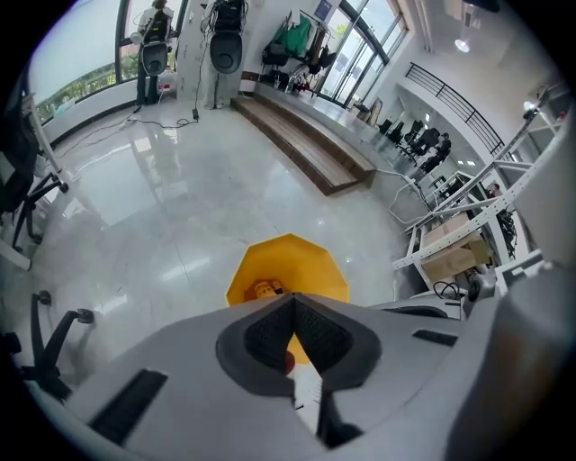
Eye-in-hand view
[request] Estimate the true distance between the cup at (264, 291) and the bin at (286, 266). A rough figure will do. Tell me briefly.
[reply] My estimate is 11 cm.
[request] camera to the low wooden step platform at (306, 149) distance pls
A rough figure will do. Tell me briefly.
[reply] Approximately 95 cm.
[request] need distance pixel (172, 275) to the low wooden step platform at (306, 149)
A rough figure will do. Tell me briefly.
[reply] approx 110 cm
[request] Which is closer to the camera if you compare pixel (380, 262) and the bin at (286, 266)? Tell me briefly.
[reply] The bin at (286, 266) is closer to the camera.
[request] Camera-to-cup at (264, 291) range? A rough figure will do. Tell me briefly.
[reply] Its depth is about 40 cm.
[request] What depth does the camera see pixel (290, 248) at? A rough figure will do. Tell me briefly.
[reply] Roughly 32 cm from the viewpoint.
